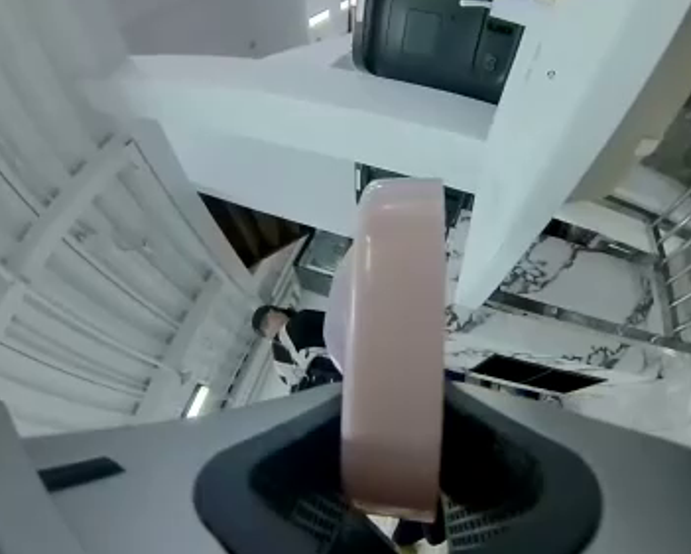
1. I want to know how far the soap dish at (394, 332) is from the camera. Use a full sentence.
From the viewpoint of this photo, the soap dish at (394, 332) is 84 millimetres away.
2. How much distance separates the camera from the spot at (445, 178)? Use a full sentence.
The spot at (445, 178) sits 882 millimetres from the camera.
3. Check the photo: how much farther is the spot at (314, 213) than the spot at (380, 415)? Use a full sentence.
The range offset of the spot at (314, 213) beyond the spot at (380, 415) is 1819 millimetres.
